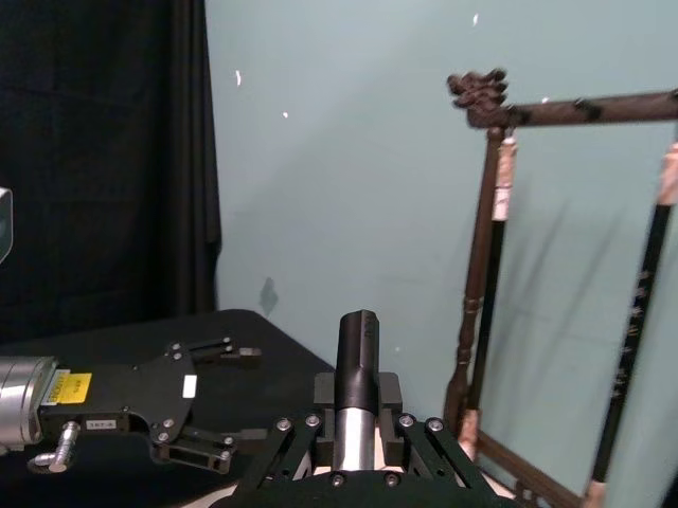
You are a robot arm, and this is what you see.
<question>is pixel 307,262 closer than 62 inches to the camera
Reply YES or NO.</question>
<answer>YES</answer>
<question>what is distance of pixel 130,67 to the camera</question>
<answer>Pixel 130,67 lies at roughly 34.0 inches from the camera.</answer>
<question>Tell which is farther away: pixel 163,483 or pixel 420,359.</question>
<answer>Given pixel 163,483 and pixel 420,359, the farther one from the lens is pixel 420,359.</answer>
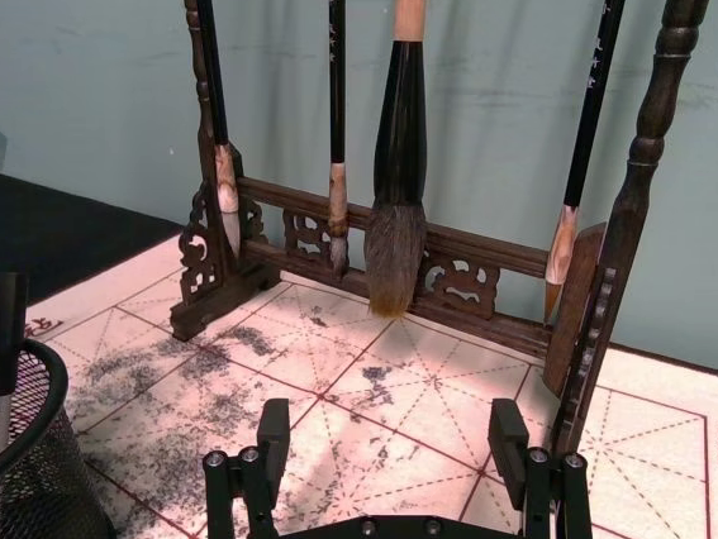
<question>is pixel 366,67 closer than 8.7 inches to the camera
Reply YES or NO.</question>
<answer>NO</answer>
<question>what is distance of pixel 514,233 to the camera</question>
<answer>Pixel 514,233 lies at roughly 14.3 inches from the camera.</answer>
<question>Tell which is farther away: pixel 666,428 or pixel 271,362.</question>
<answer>Given pixel 666,428 and pixel 271,362, the farther one from the lens is pixel 271,362.</answer>
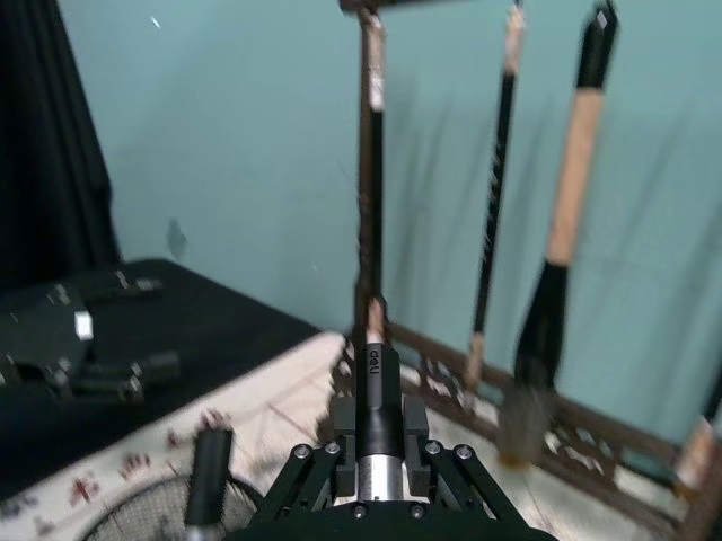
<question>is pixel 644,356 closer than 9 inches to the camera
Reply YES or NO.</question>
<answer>NO</answer>
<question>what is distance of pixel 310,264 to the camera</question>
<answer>Pixel 310,264 lies at roughly 22.2 inches from the camera.</answer>
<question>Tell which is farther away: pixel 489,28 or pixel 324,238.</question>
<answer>Given pixel 489,28 and pixel 324,238, the farther one from the lens is pixel 324,238.</answer>
